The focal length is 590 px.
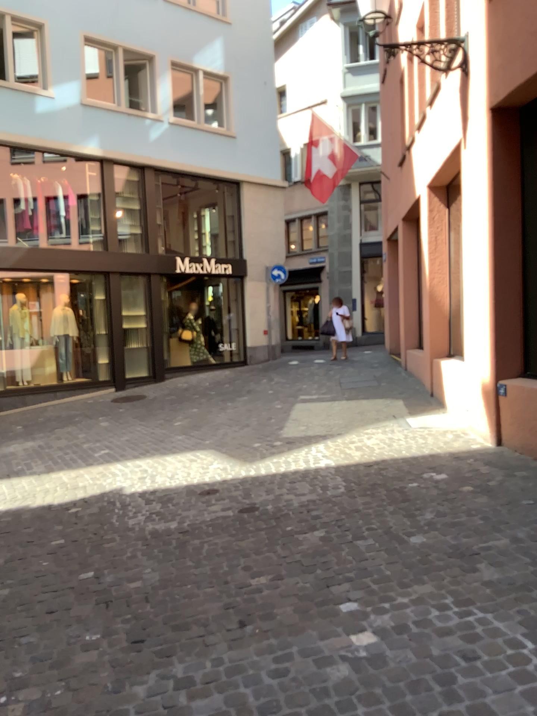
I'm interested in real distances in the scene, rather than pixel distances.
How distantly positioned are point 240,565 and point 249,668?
3.68ft

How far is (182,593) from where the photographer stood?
3.32 metres

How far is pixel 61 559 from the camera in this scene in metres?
4.07

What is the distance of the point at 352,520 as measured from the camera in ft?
13.6

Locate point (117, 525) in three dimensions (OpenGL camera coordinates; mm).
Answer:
(-1183, -1321, -4621)

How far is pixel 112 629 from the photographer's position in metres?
2.99

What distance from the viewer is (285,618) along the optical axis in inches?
114

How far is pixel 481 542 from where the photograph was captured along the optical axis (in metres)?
3.54

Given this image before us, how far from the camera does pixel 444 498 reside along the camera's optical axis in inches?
173

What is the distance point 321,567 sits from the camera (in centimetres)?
344

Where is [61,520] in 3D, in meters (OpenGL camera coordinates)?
(-1.73, -1.36, -4.93)

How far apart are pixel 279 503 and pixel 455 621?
2.14 metres

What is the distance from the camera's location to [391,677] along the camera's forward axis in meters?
2.34

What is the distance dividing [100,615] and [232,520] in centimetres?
143

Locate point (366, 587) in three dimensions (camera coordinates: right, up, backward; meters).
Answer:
(0.51, -1.22, -3.13)
